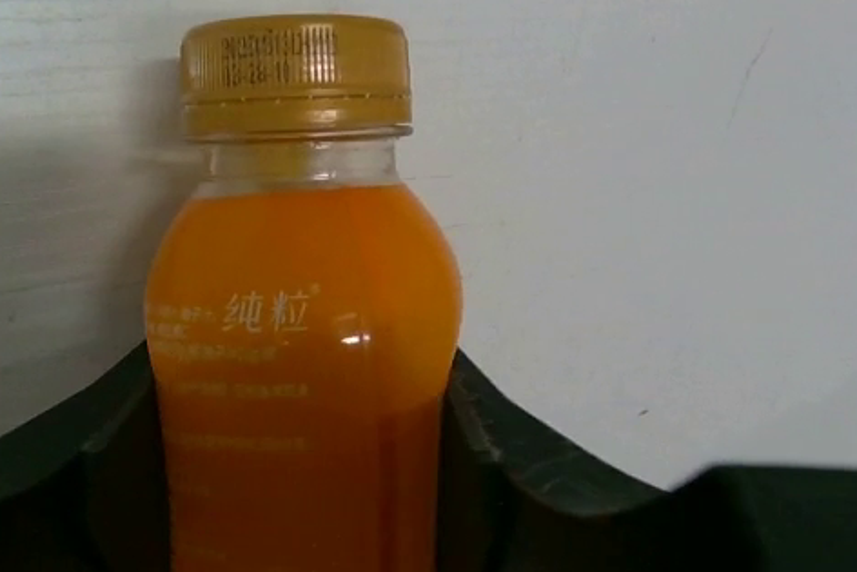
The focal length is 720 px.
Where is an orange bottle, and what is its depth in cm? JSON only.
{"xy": [304, 429], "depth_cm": 10.5}
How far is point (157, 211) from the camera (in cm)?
14.6
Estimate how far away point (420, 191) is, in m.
0.181
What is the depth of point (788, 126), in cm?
26.7
